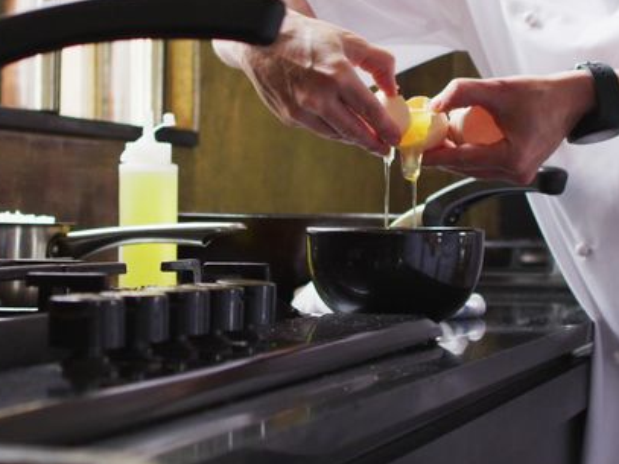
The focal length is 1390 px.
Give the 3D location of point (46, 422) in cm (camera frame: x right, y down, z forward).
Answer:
(-14, 10, 73)

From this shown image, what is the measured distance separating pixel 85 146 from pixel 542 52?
4.08ft

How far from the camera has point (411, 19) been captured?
78.3 inches

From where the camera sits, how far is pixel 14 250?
4.94 feet

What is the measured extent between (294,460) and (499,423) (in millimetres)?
517

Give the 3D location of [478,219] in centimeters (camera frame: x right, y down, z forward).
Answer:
(59, -4, 486)

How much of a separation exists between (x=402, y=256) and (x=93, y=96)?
1.54 m

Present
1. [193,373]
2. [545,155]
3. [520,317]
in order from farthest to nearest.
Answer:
[520,317] > [545,155] > [193,373]

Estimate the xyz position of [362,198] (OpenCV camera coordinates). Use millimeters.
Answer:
(176, -111, 4572)

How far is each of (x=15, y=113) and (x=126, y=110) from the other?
1.80 feet

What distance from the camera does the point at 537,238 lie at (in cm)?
451

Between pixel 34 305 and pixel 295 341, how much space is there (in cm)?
30

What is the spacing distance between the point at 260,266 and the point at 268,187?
235cm

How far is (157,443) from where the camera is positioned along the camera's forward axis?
2.51ft

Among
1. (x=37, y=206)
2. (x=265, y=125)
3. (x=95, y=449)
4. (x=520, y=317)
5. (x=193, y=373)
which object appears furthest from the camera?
(x=265, y=125)

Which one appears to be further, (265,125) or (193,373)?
(265,125)

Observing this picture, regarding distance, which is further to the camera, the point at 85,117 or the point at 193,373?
the point at 85,117

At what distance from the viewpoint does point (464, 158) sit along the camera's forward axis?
153 centimetres

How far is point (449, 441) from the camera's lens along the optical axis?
44.0 inches

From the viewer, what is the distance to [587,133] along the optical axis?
148cm

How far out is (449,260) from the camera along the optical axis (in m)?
1.50

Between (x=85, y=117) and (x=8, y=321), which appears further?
(x=85, y=117)

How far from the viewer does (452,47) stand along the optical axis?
6.89 feet
